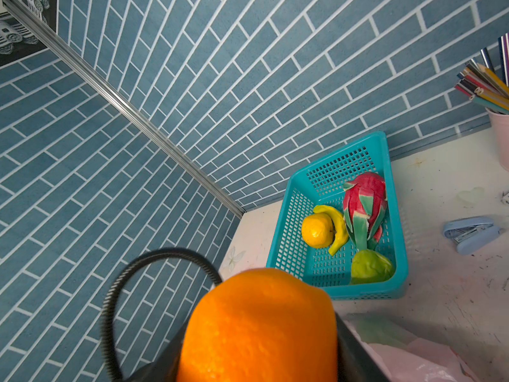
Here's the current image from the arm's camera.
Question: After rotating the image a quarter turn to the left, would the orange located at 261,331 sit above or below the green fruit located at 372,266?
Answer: below

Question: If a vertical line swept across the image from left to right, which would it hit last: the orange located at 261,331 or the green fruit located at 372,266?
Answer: the green fruit

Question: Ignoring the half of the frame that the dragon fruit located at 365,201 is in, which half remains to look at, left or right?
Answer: left

